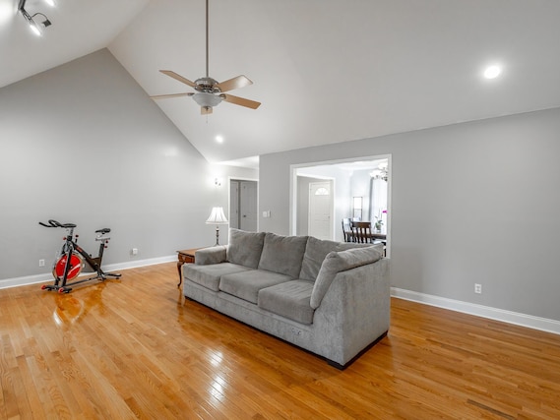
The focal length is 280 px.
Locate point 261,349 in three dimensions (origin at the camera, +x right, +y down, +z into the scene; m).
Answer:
(-0.18, 1.32, 2.69)

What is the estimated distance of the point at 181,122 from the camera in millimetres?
6252

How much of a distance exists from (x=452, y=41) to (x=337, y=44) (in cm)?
118

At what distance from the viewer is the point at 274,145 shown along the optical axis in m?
5.75

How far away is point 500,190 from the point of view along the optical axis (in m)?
3.53

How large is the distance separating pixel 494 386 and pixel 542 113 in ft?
9.62

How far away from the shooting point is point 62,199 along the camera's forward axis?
191 inches

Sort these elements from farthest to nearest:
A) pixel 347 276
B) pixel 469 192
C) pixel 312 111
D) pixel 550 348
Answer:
1. pixel 312 111
2. pixel 469 192
3. pixel 550 348
4. pixel 347 276

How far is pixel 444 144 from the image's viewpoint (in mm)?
3900

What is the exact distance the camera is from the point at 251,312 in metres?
3.07

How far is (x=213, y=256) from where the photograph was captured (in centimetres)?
410

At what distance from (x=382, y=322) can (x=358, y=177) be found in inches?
259

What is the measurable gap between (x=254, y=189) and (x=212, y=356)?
21.9ft

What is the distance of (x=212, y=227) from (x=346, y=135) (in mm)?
4230

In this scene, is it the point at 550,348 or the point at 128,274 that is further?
the point at 128,274

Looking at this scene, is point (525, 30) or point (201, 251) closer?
point (525, 30)

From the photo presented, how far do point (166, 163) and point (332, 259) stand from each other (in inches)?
201

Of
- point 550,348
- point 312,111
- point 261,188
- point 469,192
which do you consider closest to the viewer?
point 550,348

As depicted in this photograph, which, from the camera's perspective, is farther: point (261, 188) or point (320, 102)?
point (261, 188)

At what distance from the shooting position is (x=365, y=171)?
8820mm

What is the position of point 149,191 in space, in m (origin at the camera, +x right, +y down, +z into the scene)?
(-2.83, -0.40, 6.03)

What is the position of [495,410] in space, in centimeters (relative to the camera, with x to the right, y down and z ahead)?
(144, 135, 198)

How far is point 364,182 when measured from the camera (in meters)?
8.85
